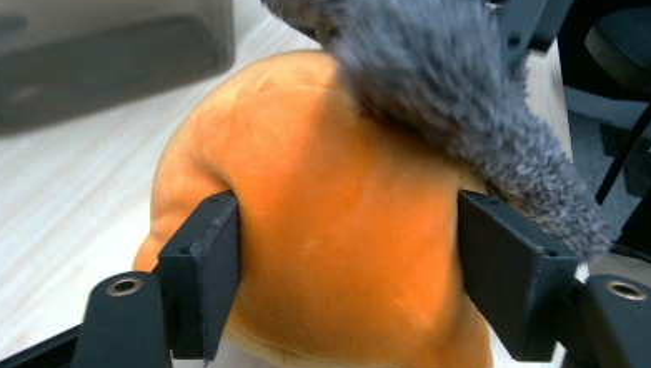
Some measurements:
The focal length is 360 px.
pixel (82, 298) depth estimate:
6.9 inches.
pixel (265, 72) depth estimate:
3.6 inches.
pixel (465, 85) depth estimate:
3.3 inches.
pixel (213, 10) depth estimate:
10.3 inches.
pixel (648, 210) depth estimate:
15.6 inches.
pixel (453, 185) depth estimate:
3.5 inches.
